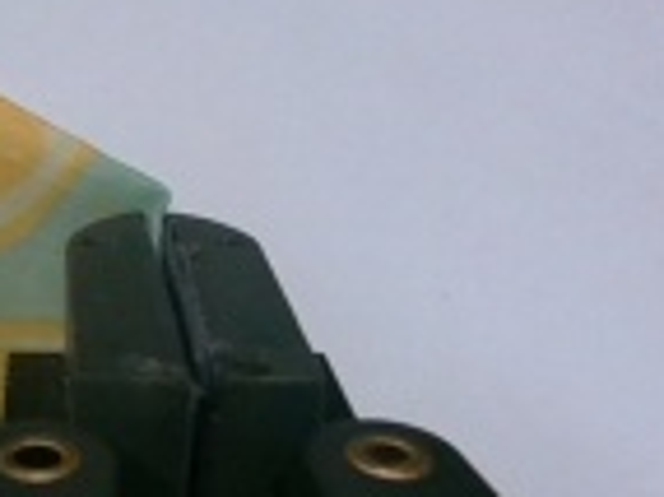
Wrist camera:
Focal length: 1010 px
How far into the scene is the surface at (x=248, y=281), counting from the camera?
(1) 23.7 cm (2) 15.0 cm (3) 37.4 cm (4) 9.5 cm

4

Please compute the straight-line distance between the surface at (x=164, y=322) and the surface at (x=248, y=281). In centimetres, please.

1.2 cm.

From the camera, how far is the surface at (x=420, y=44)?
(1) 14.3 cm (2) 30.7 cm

2

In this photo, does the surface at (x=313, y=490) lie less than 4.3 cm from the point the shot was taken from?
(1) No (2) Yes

1

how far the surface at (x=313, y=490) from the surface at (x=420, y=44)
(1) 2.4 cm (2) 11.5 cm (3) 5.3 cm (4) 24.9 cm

4

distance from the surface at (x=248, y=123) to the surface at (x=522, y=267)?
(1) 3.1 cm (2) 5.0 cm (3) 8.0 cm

3

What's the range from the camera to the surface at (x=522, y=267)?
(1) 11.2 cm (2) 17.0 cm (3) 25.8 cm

3

